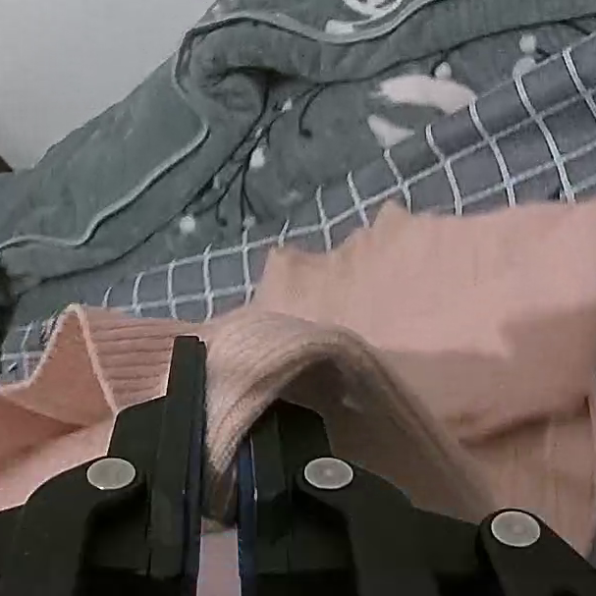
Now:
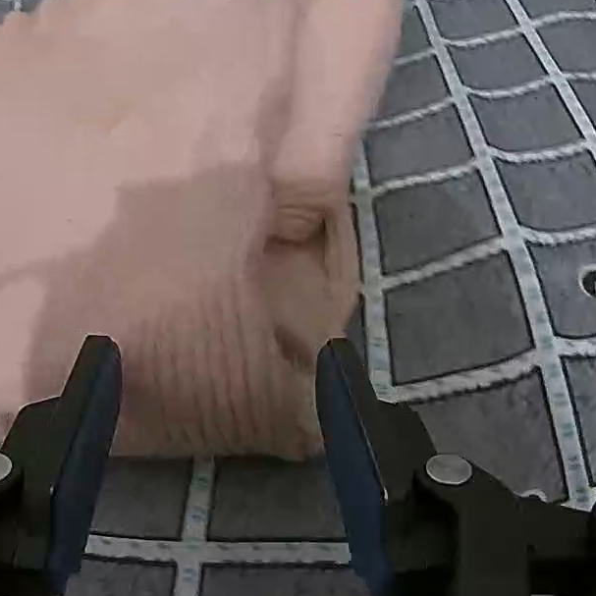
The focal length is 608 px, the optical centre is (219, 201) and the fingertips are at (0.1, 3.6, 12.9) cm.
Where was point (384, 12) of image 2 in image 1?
out of view
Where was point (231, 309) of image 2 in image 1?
[525, 472]
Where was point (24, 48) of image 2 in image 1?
[348, 277]
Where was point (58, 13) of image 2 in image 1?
[369, 245]
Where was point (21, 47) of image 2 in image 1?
[346, 276]
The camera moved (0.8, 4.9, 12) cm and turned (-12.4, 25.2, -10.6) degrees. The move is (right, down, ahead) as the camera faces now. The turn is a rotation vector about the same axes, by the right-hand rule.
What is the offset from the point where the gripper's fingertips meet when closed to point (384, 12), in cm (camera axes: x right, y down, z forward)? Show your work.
In image 1: out of view, so can't triangulate
Depth by eye ≈ 23.0 cm
Right of the camera ≈ 6.6 cm
Down from the camera ≈ -7.6 cm
From the fingertips = (right, down, depth) - fingertips = (6.6, -7.6, 23.0) - (0.1, 3.6, 12.9) = (6.5, -11.2, 10.1) cm
Would closing now pinch that exact spot? no
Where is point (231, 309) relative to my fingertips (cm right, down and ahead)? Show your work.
In image 1: (525, 472)
Lens distortion: too large to triangulate
Depth by eye ≈ 12.8 cm
Right of the camera = (x - centre x) * depth / focal length = (231 - 219) * 12.8 / 608 = 0.3 cm
Down from the camera = (y - centre y) * depth / focal length = (309 - 201) * 12.8 / 608 = 2.3 cm
From the fingertips = (right, down, depth) - fingertips = (0.3, 2.3, 12.8) - (0.1, 3.6, 12.9) = (0.2, -1.3, -0.1) cm
Would closing now pinch that exact spot? maybe
